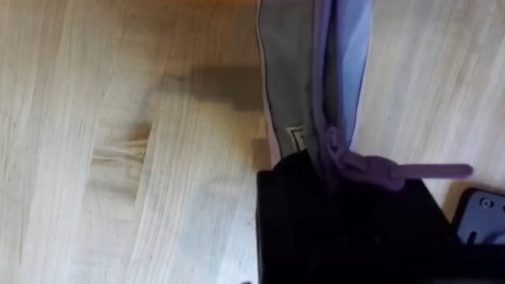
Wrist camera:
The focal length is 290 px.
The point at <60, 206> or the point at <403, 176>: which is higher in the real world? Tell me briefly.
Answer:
It's the point at <403, 176>.
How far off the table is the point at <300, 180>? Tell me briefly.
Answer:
Its height is 0.132 m.
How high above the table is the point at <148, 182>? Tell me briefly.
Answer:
It's 0.000 m up.
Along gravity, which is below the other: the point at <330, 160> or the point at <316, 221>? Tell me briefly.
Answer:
It's the point at <330, 160>.
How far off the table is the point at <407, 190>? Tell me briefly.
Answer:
It's 0.143 m up.
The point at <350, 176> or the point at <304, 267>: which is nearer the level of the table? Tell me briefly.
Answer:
The point at <350, 176> is lower.
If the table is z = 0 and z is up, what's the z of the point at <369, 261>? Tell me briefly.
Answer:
It's 0.175 m up.
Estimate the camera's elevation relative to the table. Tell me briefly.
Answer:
It's 0.256 m up.
